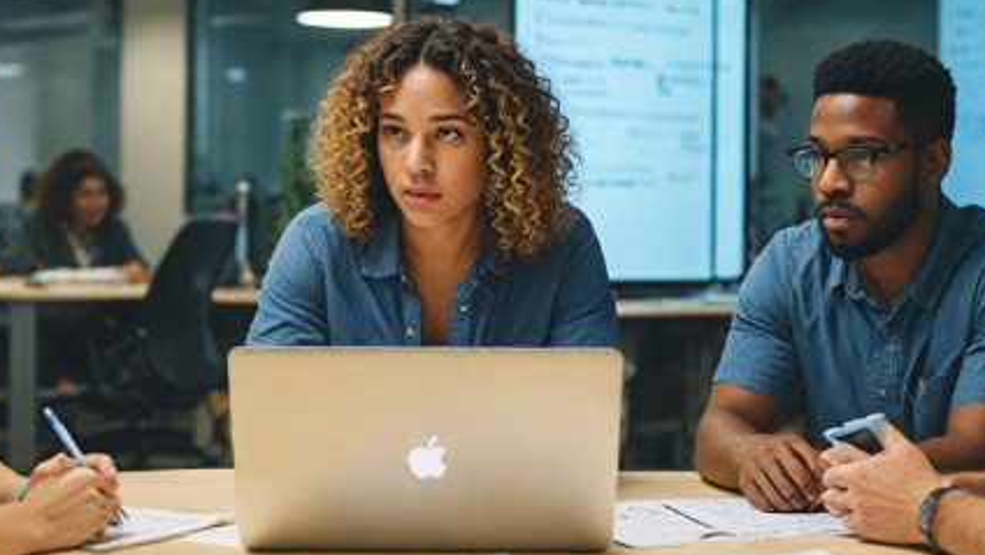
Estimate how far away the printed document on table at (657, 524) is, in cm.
224.0
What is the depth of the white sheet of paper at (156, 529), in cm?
218.9
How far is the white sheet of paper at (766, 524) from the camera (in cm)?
230.3
